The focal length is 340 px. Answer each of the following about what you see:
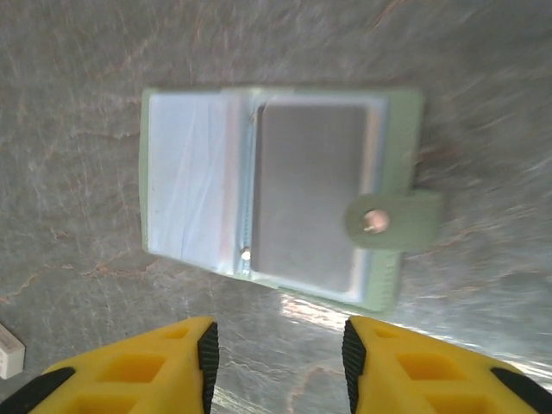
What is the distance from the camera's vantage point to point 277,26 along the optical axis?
6.50 inches

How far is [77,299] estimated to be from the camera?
0.880ft

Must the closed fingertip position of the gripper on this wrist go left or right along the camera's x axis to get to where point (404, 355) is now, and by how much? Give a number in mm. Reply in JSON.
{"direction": "right", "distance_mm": 26}

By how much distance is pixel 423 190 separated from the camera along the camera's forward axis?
0.479 ft

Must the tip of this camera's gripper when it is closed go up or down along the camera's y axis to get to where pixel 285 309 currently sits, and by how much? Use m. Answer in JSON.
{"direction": "down", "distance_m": 0.022}

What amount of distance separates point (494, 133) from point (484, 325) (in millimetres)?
81

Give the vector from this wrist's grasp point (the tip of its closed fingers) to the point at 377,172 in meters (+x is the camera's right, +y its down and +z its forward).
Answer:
(0.042, -0.049, 0.053)

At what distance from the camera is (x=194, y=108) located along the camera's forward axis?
183mm

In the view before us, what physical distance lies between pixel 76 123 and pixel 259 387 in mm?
218

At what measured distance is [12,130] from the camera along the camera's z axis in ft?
0.905

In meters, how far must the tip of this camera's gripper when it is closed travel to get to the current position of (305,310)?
0.089

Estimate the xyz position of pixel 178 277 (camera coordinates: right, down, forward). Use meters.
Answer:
(-0.065, 0.047, 0.216)

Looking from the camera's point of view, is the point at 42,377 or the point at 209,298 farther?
the point at 209,298

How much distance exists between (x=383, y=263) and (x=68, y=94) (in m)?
0.241

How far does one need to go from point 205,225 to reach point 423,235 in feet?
0.373

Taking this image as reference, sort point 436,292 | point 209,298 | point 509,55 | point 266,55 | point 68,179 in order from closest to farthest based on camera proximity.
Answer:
point 509,55 → point 436,292 → point 266,55 → point 209,298 → point 68,179

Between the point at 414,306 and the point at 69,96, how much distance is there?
0.261 meters

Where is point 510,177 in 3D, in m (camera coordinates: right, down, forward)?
(0.091, -0.011, 0.131)

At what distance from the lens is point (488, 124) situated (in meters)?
0.132

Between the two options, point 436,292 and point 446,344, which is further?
point 436,292

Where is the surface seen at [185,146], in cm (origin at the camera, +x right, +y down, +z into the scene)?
(-5.3, -3.3, 18.9)

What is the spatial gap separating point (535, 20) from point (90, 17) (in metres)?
0.246

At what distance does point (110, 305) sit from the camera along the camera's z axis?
0.821 ft

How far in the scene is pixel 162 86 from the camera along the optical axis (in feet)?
0.660

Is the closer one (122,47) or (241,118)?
(241,118)

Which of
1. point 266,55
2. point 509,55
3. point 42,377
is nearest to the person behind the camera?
point 42,377

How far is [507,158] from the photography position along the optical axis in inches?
5.16
